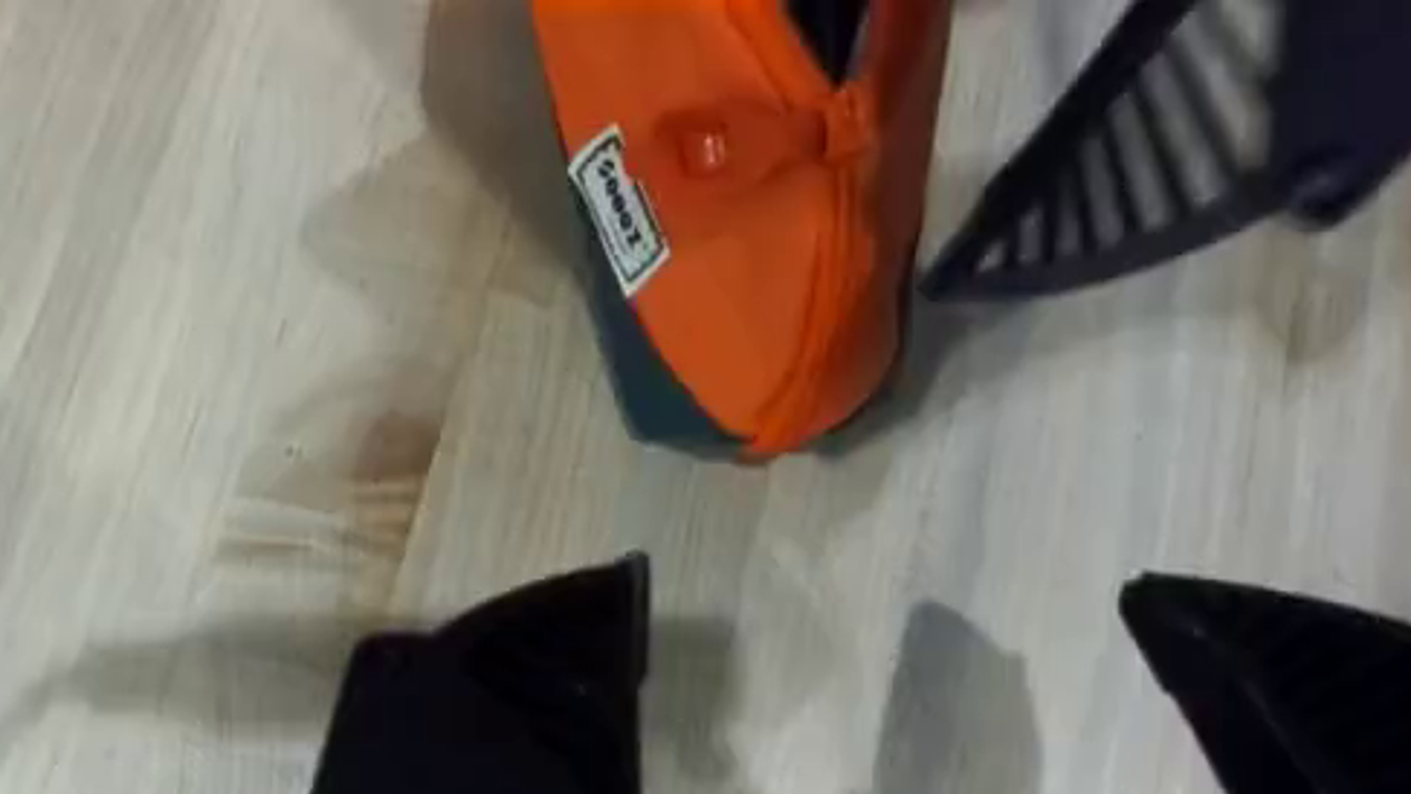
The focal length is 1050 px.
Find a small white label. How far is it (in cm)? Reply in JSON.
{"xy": [618, 204], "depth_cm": 26.3}
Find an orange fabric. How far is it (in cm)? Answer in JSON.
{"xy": [780, 160], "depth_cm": 22.4}
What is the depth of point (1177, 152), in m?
0.15
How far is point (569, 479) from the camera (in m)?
0.29
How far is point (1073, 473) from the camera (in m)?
0.32
